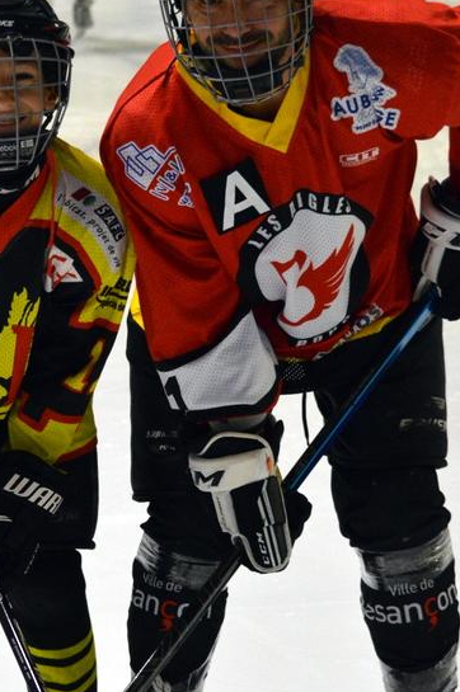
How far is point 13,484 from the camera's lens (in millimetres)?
3090

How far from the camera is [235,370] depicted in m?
3.13

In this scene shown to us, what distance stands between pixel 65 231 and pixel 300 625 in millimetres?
1261

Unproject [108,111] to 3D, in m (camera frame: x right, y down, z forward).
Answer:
(-0.36, -0.69, 9.13)

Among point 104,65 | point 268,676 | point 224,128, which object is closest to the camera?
point 224,128

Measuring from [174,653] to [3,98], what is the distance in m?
0.69

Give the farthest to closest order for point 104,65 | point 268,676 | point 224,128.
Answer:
point 104,65 > point 268,676 > point 224,128

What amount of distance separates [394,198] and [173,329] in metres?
0.29

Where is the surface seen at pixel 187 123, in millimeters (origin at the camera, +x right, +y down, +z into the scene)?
(-42, -219, 3052)

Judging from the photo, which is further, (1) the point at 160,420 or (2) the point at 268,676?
(2) the point at 268,676

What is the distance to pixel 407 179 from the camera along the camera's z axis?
10.7 ft

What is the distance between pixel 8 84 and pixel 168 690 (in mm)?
849

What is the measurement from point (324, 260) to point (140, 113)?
24 cm

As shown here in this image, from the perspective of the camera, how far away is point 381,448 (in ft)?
10.8

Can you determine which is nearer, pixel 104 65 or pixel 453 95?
pixel 453 95

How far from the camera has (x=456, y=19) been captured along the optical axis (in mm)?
3150

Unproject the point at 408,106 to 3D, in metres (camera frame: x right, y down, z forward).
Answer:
(0.18, -0.24, 3.06)

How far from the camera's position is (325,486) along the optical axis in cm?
502

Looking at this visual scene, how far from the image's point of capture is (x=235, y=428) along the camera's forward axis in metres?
3.17

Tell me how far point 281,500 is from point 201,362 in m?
0.16

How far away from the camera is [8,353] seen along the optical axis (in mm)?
3104

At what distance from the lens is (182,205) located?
3.04 m

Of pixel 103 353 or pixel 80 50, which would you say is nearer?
pixel 103 353
